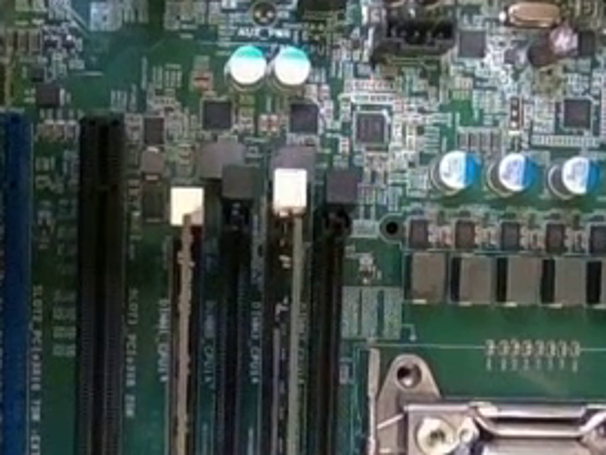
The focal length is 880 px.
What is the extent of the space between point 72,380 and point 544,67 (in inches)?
4.89

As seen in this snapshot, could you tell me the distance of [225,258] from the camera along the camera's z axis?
18.5 centimetres

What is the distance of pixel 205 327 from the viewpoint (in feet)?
0.609

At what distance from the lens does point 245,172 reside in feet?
0.581

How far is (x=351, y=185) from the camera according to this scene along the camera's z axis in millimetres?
177

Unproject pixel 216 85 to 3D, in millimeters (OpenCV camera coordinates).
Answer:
(-19, -30, 193)

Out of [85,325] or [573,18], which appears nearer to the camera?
[85,325]

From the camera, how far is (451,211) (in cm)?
19.7

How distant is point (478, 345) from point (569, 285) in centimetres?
2.3

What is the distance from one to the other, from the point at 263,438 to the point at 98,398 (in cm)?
3.6

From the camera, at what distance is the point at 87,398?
181 mm

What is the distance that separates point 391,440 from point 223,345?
1.67 inches

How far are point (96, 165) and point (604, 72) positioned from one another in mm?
114

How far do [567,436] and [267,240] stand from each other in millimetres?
79

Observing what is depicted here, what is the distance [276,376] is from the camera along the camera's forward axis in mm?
187

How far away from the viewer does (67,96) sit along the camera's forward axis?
0.188 meters

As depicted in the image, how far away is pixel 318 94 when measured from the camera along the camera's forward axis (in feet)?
0.640

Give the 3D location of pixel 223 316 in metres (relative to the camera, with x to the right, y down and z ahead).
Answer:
(-0.017, 0.019, 0.186)

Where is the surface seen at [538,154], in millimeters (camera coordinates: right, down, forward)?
(51, -16, 200)
